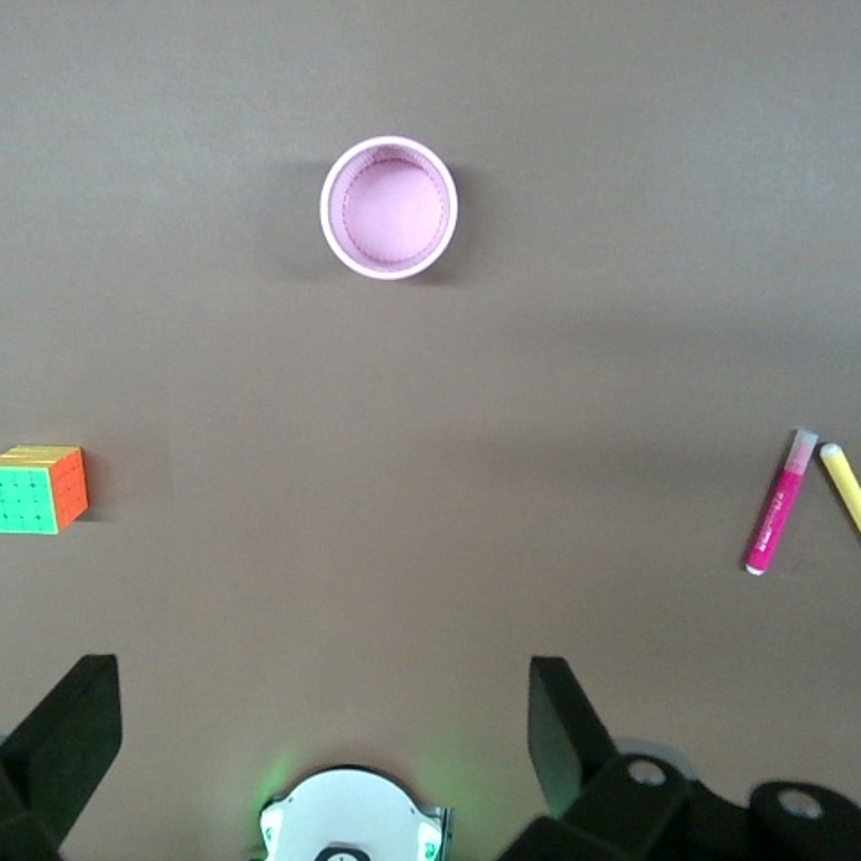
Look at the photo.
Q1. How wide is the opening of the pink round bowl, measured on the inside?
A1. roughly 8.1 centimeters

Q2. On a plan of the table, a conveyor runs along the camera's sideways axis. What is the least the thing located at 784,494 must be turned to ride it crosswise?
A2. roughly 18°

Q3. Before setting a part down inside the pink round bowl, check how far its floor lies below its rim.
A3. roughly 9.1 centimeters

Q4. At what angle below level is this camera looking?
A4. roughly 73°

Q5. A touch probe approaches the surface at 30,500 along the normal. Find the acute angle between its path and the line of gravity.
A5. roughly 1°

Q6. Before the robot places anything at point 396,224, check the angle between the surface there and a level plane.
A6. roughly 2°

